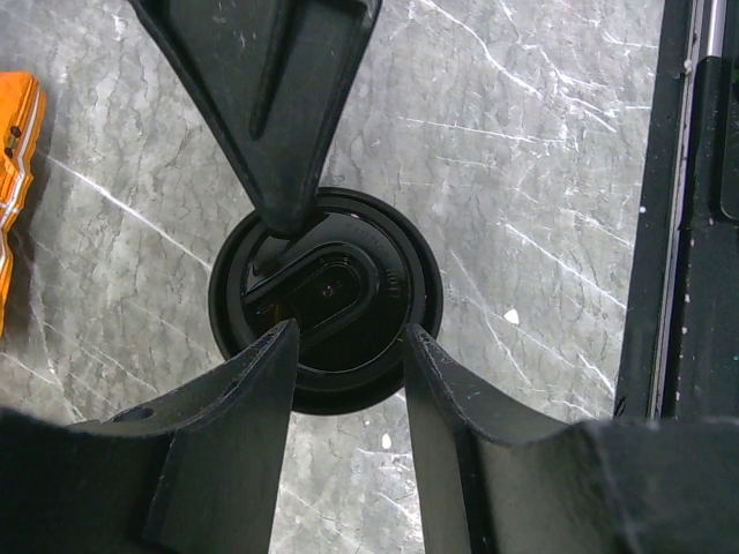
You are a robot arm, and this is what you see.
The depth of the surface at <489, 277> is 11.0 inches.
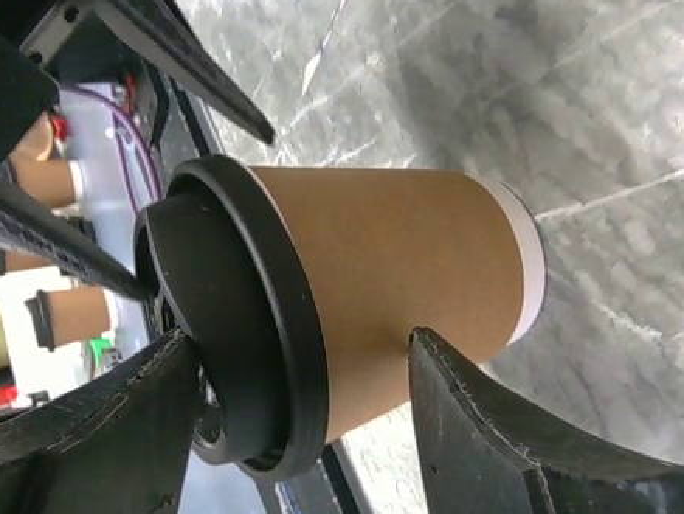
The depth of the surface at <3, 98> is 7.5 inches.
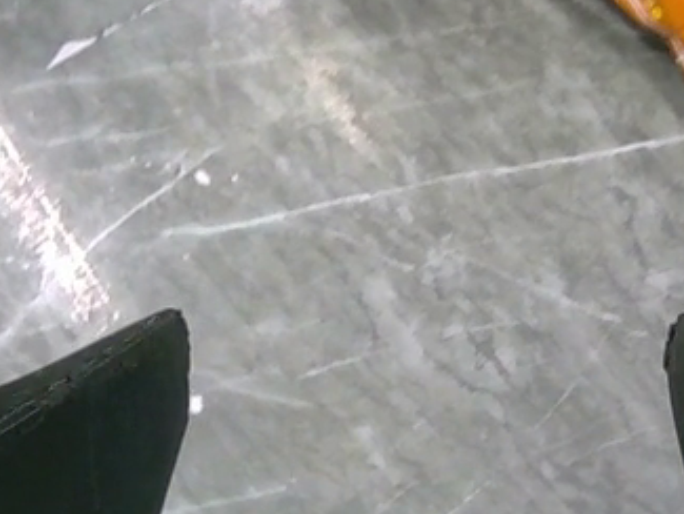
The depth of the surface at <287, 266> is 16.0 inches.
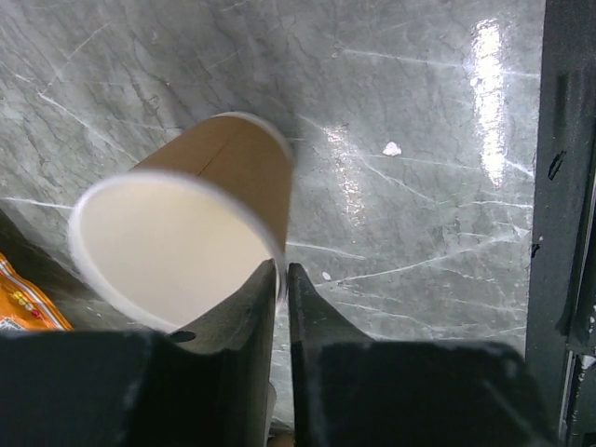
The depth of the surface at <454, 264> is 9.6 inches.
